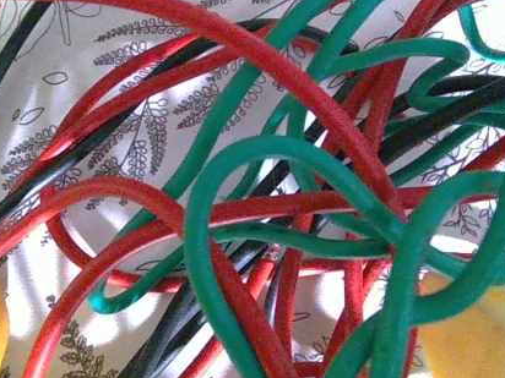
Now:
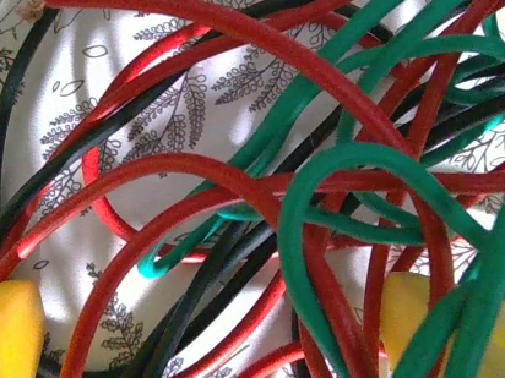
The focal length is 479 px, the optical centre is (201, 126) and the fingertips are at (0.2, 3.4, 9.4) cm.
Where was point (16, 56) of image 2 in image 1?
out of view
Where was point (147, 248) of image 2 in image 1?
[103, 275]
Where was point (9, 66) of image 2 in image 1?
out of view
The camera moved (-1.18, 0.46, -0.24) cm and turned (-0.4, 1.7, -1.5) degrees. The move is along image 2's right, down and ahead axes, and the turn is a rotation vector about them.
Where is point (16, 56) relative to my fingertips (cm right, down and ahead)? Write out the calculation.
Same point in image 1: out of view, so can't triangulate
Depth by eye ~ 10.9 cm
Right of the camera = (x - centre x) * depth / focal length = (16 - 201) * 10.9 / 479 = -4.2 cm
Down from the camera = (y - centre y) * depth / focal length = (56 - 126) * 10.9 / 479 = -1.6 cm
From the fingertips = (right, down, depth) - fingertips = (-4.2, -1.6, 10.9) - (0.2, 3.4, 9.4) = (-4.4, -5.0, 1.5) cm
Between the fingers? no
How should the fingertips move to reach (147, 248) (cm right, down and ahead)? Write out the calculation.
Same point in image 1: (103, 275)
Lens distortion: small
Corrected for the turn = (103, 275) rotated by (0.4, -1.7, 1.5) degrees = (84, 270)
Disparity in x = 84 - 147 = -63 px
Pixels from centre = 84 - 201 = -117 px
Depth = (focal length * move right - pixels from centre * move ahead) / disparity = (479 * (-1.18) - (-117) * (-0.24)) / (-63) = (-565.22 - 28.08) / (-63) = -593.3 / (-63) = 9.4 cm
Right of the camera = (x - centre x) * depth / focal length = (147 - 201) * 9.4 / 479 = -1.1 cm
Down from the camera = (y - centre y) * depth / focal length = (248 - 126) * 9.4 / 479 = 2.4 cm
From the fingertips = (right, down, depth) - fingertips = (-1.1, 2.4, 9.4) - (0.2, 3.4, 9.4) = (-1.3, -1.0, 0.0) cm
Between the fingers? yes
